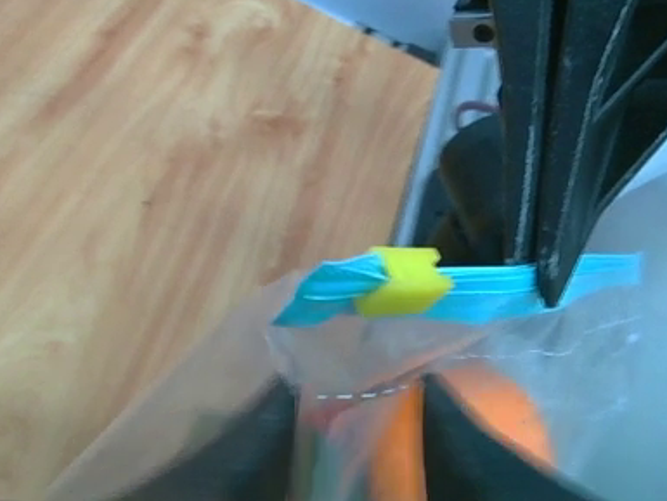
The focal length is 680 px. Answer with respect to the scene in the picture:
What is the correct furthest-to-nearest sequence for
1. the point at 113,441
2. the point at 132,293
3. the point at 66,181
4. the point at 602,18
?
the point at 66,181, the point at 132,293, the point at 113,441, the point at 602,18

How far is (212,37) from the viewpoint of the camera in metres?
0.572

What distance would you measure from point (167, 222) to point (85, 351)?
0.106 metres

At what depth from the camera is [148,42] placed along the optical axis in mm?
545

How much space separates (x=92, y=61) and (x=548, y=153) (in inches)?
18.05

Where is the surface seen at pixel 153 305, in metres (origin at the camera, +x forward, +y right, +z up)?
(0.421, -0.111, -0.035)

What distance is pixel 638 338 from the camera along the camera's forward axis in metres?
0.533

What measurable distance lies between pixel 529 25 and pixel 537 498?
90 mm

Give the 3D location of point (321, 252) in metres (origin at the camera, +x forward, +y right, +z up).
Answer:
(0.486, -0.008, -0.002)

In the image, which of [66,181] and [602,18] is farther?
[66,181]

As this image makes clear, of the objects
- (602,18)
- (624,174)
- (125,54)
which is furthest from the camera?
(125,54)

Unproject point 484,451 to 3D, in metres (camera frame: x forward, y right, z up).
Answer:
(0.098, 0.023, -0.030)

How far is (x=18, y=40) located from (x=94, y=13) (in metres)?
0.066

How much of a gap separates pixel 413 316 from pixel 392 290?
13mm

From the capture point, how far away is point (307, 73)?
1.923ft

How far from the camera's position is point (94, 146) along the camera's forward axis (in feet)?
1.553

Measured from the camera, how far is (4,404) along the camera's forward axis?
1.183 ft

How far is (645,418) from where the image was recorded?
1.610 feet

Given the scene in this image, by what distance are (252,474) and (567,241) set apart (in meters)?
0.077

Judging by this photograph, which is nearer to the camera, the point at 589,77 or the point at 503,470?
the point at 503,470

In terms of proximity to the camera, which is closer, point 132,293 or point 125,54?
point 132,293

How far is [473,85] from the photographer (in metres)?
0.646

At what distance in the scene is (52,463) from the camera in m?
0.351
